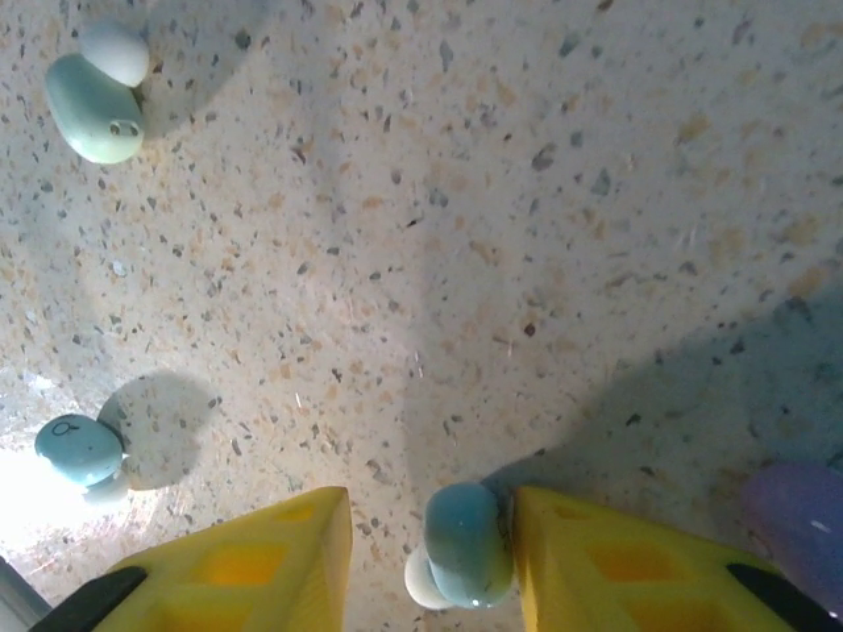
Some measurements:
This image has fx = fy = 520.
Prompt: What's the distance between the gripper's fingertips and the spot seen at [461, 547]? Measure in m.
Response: 0.008 m

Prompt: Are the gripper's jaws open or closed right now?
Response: The gripper is open, with a gap between its two jaws.

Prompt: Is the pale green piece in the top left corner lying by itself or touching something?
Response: Touching a white rounded piece

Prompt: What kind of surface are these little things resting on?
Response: They are on a pale, speckled surface that looks like terrazzo or stone.

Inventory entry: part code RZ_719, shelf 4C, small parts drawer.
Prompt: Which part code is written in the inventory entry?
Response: The part code in the entry is RZ_719.

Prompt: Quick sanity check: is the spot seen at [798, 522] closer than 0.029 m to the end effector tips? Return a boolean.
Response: false

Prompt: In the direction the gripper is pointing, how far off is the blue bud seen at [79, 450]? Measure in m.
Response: 0.031 m

